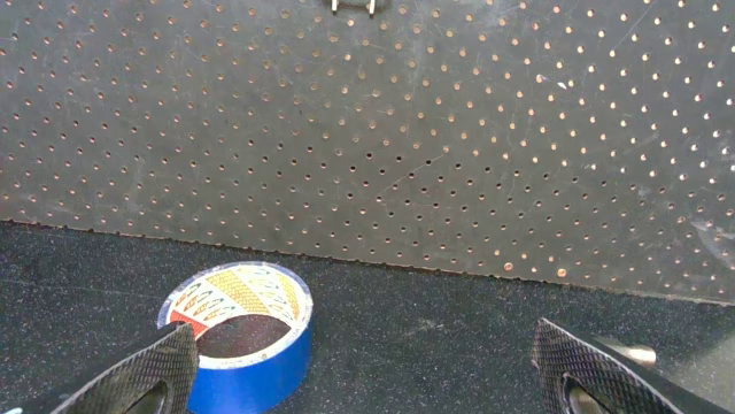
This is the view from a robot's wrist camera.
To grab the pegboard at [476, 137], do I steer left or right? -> It's right for the pegboard.
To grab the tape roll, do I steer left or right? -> It's left for the tape roll.
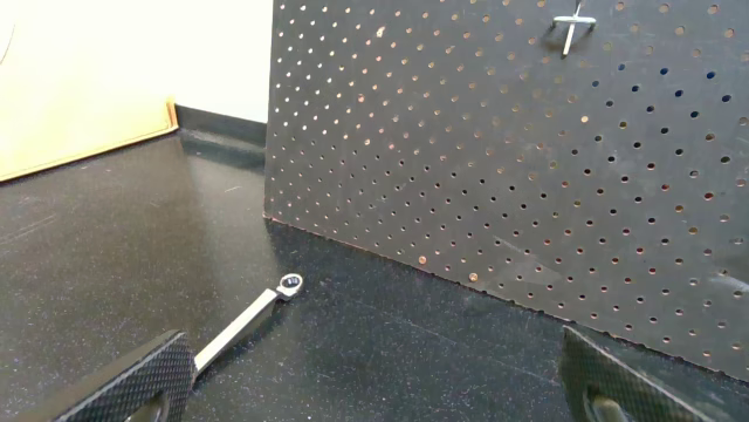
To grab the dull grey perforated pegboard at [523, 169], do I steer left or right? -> It's right for the dull grey perforated pegboard.
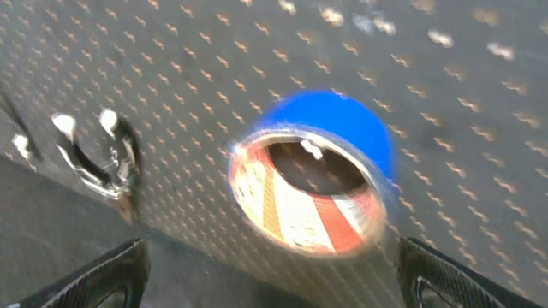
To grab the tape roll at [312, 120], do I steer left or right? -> It's right for the tape roll.
